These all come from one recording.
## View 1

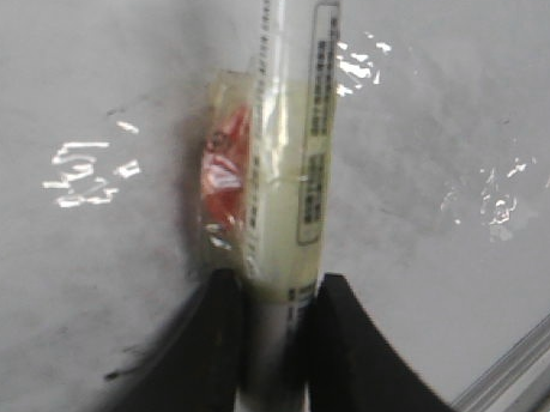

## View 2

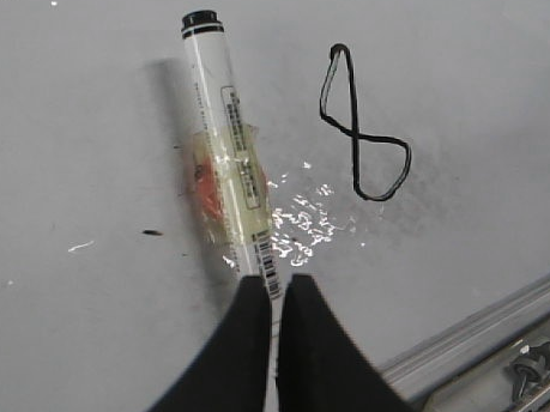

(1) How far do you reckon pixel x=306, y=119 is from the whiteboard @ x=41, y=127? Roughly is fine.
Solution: around 116 millimetres
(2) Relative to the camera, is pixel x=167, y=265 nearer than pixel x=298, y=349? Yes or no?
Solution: no
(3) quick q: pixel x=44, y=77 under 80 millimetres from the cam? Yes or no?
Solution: no
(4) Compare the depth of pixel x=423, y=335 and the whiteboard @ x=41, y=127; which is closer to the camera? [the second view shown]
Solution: the whiteboard @ x=41, y=127
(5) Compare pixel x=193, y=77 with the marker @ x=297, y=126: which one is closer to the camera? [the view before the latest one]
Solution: the marker @ x=297, y=126
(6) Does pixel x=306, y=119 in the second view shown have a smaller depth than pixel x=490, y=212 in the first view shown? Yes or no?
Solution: no
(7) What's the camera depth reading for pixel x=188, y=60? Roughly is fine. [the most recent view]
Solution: around 230 millimetres
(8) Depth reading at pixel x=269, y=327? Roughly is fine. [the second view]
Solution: around 95 millimetres
